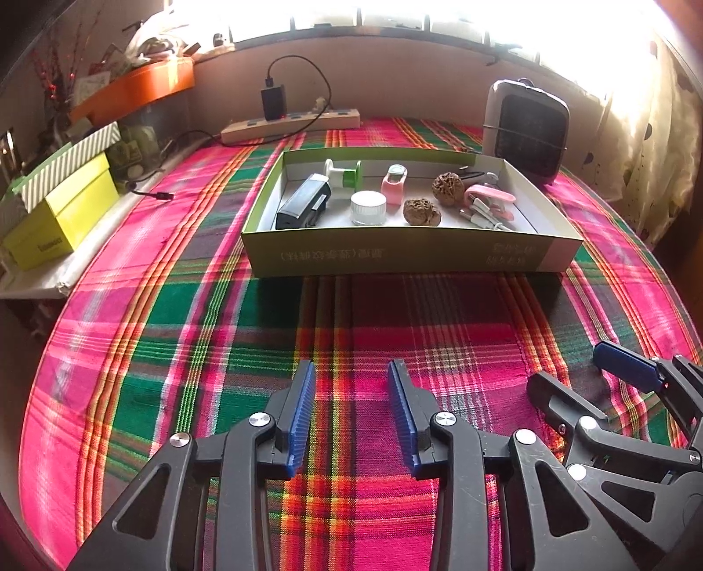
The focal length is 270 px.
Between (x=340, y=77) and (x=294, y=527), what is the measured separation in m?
0.647

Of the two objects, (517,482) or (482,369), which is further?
(482,369)

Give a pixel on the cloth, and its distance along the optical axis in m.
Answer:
[176, 308], 0.156 m

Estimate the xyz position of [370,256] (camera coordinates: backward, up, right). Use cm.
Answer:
(-15.6, 2.4, 1.1)

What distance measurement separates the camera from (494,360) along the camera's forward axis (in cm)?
13.0

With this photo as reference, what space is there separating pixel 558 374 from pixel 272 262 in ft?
0.604

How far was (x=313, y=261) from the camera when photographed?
0.513ft

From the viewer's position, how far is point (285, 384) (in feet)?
0.410

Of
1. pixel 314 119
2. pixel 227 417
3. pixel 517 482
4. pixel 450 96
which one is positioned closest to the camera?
pixel 517 482

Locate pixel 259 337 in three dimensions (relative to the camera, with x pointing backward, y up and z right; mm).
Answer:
(-142, -21, -51)

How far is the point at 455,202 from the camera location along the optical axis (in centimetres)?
21.3

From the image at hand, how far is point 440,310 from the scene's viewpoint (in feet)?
0.500

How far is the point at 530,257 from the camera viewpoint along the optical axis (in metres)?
0.157

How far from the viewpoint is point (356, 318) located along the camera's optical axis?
0.150 metres

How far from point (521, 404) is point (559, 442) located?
0.034 meters

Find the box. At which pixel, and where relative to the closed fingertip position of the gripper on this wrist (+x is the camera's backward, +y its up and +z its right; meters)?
[395, 257], offset (-0.026, 0.059, 0.026)

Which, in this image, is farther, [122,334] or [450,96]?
[450,96]

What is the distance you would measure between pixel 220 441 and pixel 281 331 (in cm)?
8.0

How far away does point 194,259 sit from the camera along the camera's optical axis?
187 mm
